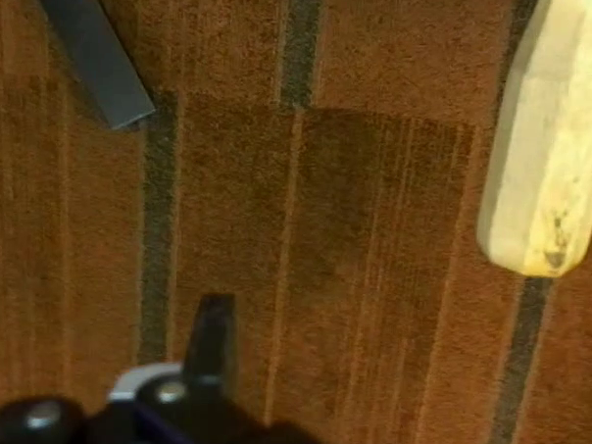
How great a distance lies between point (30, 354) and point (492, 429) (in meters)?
0.819

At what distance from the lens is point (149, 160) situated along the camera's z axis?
1.104 meters

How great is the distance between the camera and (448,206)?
1142 millimetres

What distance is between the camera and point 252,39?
1050 millimetres

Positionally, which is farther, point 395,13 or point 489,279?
point 489,279

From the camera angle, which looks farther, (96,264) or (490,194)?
(96,264)

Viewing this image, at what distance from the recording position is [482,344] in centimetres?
122.4

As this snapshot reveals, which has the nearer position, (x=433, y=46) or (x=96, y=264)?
(x=433, y=46)

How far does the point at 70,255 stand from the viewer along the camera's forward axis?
1.154 m

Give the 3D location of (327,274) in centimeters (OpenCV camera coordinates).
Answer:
(5.2, 8.7, 117.5)

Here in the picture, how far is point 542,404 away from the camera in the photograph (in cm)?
126.6

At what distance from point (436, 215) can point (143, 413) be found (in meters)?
1.067

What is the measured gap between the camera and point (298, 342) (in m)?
1.216

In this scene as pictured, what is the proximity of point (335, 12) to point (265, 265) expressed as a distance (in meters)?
0.407

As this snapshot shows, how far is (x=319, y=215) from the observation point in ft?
3.745

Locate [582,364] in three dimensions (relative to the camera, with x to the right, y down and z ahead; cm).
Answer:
(49.5, 24.6, 124.1)

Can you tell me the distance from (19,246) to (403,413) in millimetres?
711

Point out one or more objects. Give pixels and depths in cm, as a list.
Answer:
- wooden handle (562, 111): 21.8 cm
